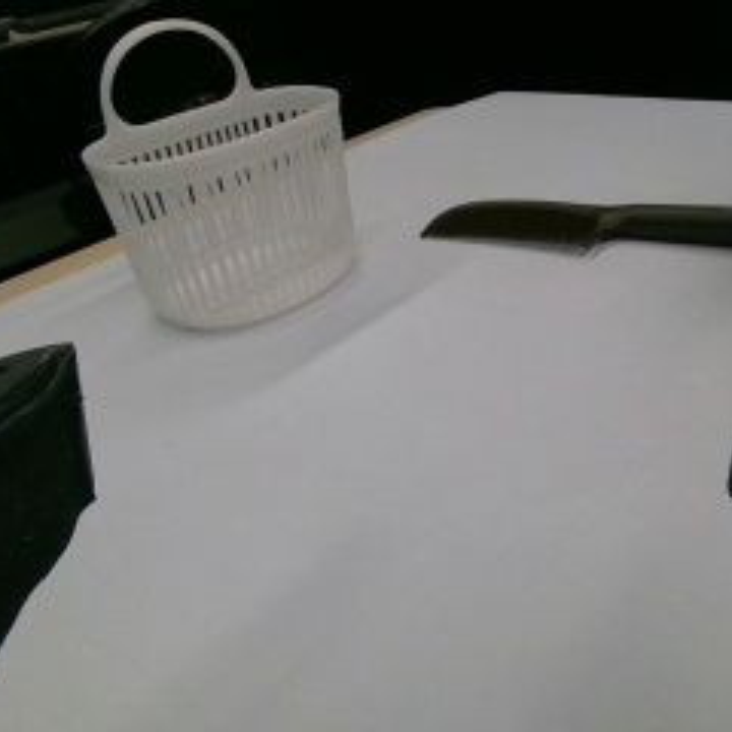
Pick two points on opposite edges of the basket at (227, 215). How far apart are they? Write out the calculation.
Actual size: about 12.5 cm
Edges: (96, 186), (344, 155)
Size in pixels = sqrt((344 - 96)^2 + (186 - 155)^2) = 250 px
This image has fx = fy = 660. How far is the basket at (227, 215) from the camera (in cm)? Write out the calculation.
Depth = focal length * actual size / size in pixels = 660 * 12.5 / 250 = 33.0 cm
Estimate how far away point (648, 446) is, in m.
0.24
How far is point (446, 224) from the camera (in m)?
0.42
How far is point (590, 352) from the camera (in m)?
0.29
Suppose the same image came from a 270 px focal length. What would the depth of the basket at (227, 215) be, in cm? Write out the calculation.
Depth = focal length * actual size / size in pixels = 270 * 12.5 / 250 = 13.5 cm
